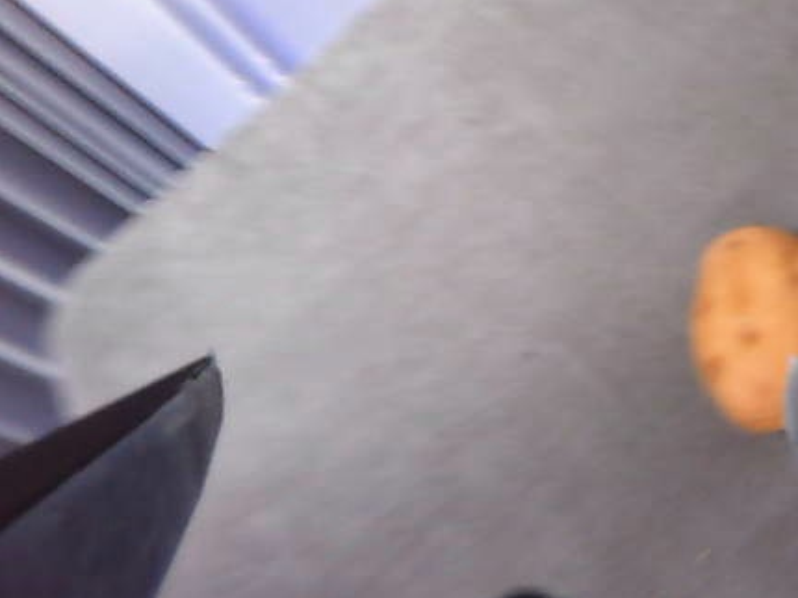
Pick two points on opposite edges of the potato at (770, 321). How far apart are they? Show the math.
True span ≈ 8.5 cm
Edge pixels: (770, 227), (770, 429)
Apparent span = 429 - 227 = 202 px
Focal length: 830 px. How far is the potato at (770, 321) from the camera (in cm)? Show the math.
Distance from the camera = focal length * true span / apparent span = 830 * 8.5 / 202 = 34.9 cm
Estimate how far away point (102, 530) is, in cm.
9.6
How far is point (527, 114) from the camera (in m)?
0.50
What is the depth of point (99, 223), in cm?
124.5
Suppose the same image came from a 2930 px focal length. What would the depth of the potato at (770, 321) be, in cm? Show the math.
Distance from the camera = focal length * true span / apparent span = 2930 * 8.5 / 202 = 123.3 cm
